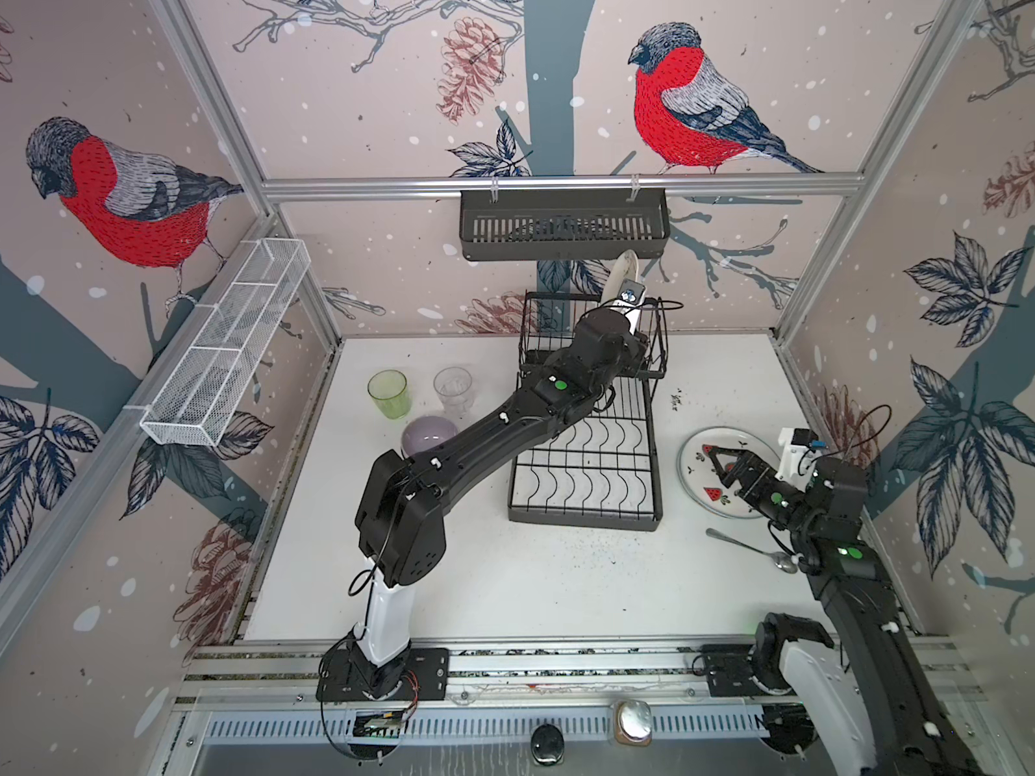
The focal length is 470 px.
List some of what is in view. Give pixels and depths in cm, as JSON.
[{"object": "cream plate", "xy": [626, 262], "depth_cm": 87.0}, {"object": "green glass cup", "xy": [388, 388], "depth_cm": 102.7}, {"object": "strawberry pattern plate", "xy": [697, 471], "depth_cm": 96.3}, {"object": "lilac ceramic bowl", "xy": [417, 438], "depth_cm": 94.1}, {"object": "clear glass cup", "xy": [454, 385], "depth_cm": 108.9}, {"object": "black two-tier dish rack", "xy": [602, 471], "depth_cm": 96.1}]
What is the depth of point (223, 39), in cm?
77.6
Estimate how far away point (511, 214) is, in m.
0.96
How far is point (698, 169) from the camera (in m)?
0.95
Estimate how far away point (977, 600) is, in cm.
73.5
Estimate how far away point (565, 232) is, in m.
1.06
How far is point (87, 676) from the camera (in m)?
0.59
